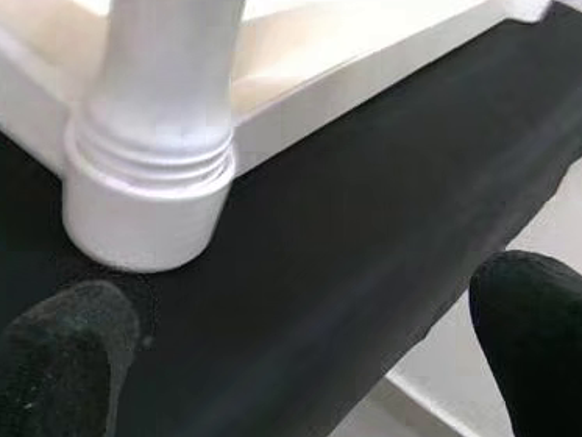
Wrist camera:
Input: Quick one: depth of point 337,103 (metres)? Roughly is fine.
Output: 0.34
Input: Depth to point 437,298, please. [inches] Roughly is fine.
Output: 13
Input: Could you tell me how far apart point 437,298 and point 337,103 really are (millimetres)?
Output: 116
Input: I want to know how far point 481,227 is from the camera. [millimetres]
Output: 366
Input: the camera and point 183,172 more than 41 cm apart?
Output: no
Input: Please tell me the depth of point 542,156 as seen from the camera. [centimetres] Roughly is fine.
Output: 44
